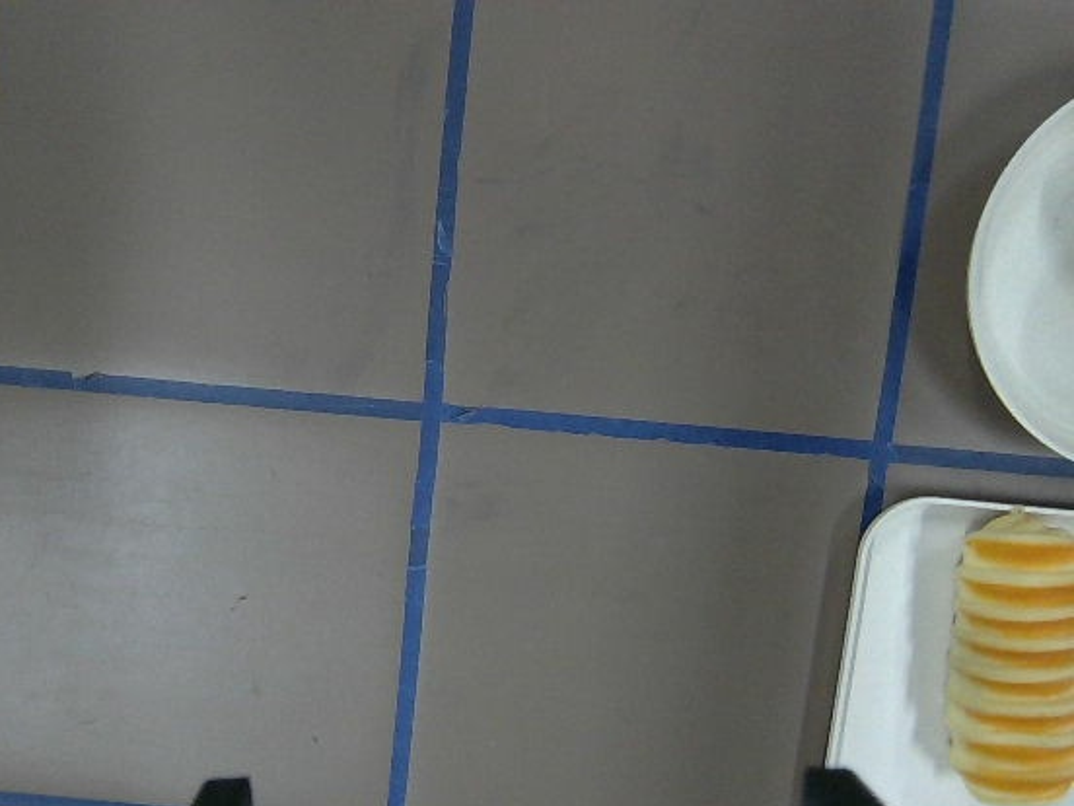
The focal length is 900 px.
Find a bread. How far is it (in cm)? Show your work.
Location: (1010, 657)
Edge pixels: (1009, 514), (1009, 805)
Apparent span = 805 - 514 = 291 px
Real span ≈ 15.2 cm
Depth = focal length * real span / apparent span = 900 * 15.2 / 291 = 47.0 cm
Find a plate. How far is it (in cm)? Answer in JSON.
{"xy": [890, 738], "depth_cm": 49.3}
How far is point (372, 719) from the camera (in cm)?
49.8
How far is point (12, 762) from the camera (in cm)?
50.2
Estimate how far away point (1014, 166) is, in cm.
43.2
